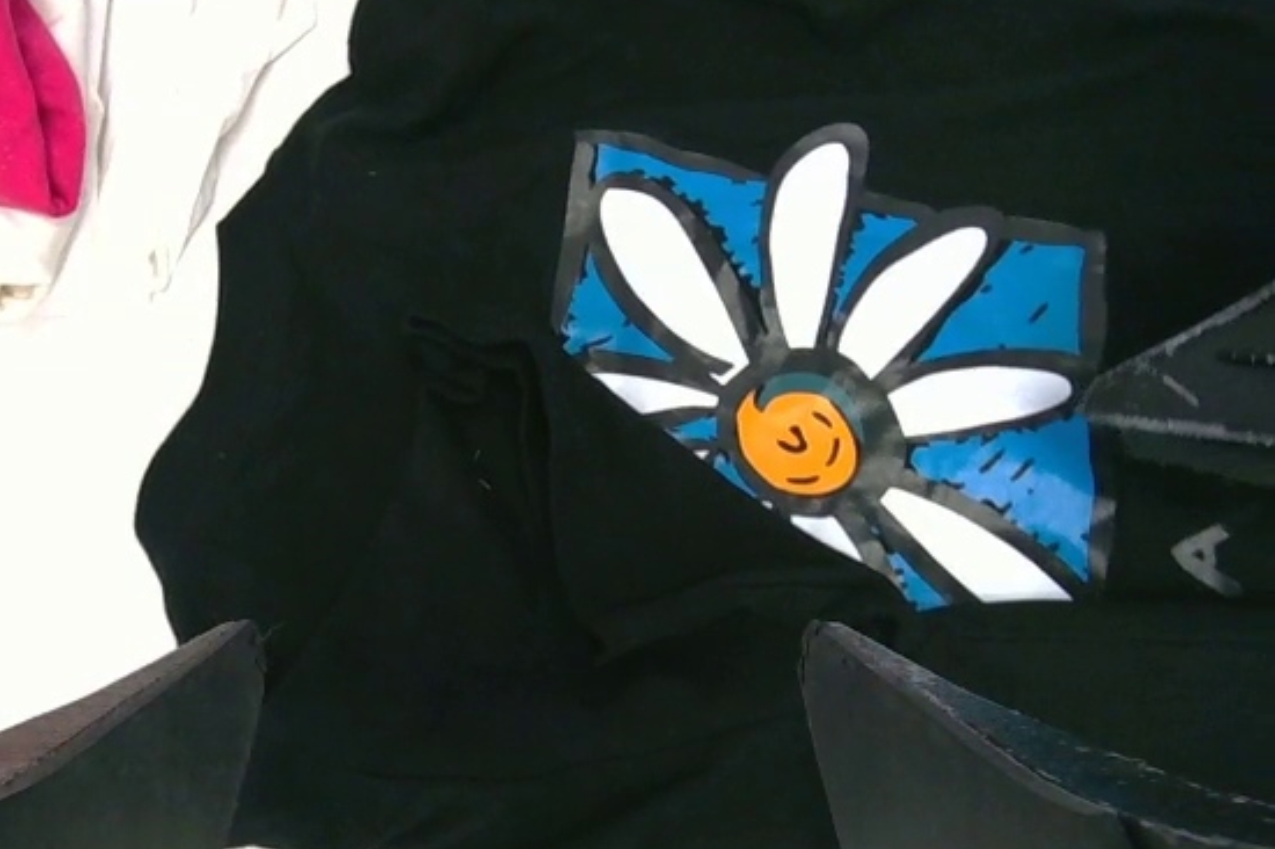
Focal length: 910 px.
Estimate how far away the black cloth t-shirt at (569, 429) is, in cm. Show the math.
Physical size: about 31.8 cm
Opposite edges: (179, 429), (1086, 429)
Size in pixels = 1086 - 179 = 907 px
Distance from the camera = focal length * physical size / size in pixels = 910 * 31.8 / 907 = 31.9 cm
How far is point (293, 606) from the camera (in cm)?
31.3
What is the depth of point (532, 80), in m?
0.350
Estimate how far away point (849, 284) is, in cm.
32.2
